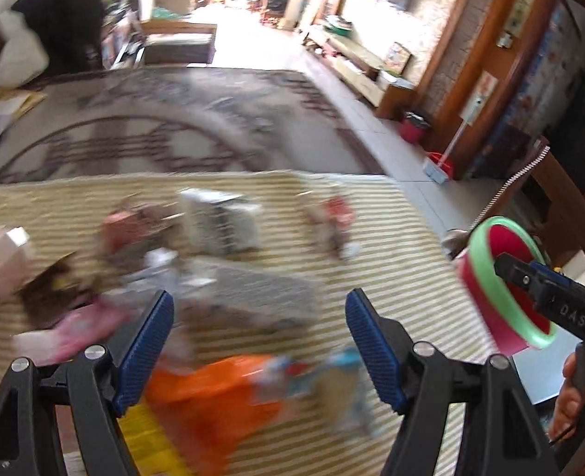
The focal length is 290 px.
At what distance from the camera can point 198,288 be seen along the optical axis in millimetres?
206

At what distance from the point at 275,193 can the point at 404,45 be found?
9.760 ft

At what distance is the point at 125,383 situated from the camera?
0.063 metres

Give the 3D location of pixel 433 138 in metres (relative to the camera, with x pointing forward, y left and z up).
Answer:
(2.198, -1.275, 0.850)

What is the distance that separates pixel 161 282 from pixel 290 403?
149 millimetres

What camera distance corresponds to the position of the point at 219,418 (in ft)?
0.537

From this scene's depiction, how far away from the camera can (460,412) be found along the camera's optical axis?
244mm

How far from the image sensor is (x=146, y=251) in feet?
0.717

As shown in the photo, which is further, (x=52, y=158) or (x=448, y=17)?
(x=448, y=17)

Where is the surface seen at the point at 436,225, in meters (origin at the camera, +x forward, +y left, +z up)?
(1.698, -0.943, 0.066)

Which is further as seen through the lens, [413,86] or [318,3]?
[318,3]

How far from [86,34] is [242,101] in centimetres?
56.7

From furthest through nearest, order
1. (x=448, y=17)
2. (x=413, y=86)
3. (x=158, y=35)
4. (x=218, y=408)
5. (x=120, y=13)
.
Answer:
(x=413, y=86) > (x=448, y=17) > (x=158, y=35) > (x=120, y=13) > (x=218, y=408)

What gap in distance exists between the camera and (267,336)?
0.251 m

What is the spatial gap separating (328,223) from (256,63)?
2.881 metres

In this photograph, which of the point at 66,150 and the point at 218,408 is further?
the point at 66,150

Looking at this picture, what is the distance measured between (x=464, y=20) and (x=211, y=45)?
6.900ft

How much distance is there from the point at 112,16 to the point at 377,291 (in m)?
1.532

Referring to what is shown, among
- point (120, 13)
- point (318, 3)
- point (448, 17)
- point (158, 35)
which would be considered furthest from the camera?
point (318, 3)

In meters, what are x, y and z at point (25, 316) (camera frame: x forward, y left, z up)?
(0.175, 0.251, -0.083)

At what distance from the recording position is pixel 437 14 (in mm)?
1795

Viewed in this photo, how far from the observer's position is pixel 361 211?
1.274 ft

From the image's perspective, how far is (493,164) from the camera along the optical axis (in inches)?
88.01
